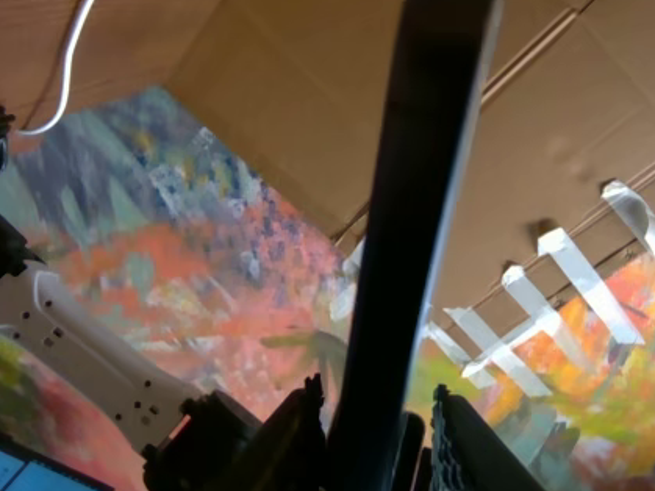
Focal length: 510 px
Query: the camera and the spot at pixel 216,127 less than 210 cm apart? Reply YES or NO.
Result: YES
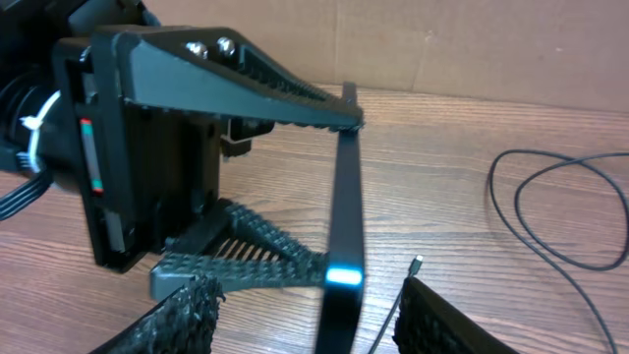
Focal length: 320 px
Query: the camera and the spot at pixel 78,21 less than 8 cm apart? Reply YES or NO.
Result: NO
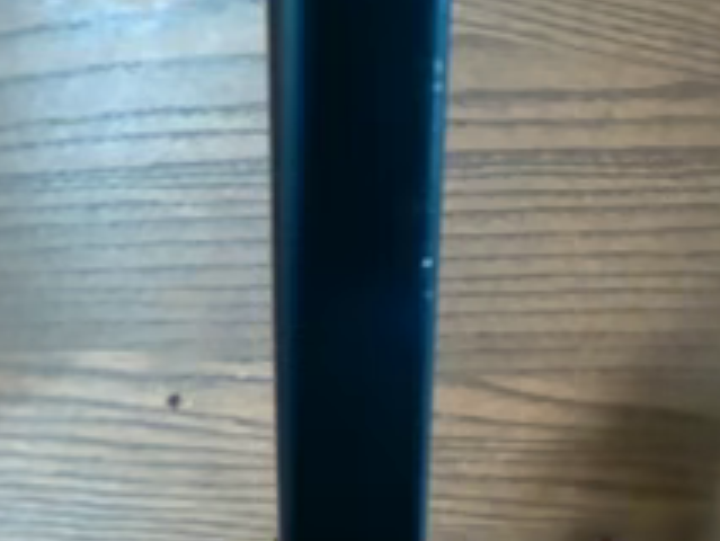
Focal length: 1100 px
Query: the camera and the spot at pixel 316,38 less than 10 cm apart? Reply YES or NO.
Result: YES
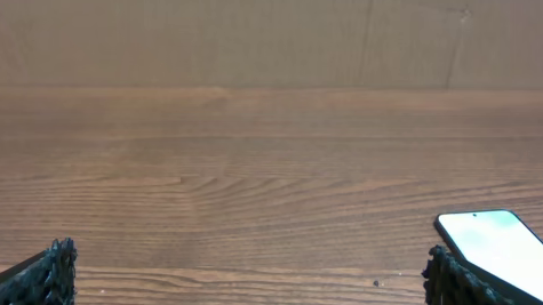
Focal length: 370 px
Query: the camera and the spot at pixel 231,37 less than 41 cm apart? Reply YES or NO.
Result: NO
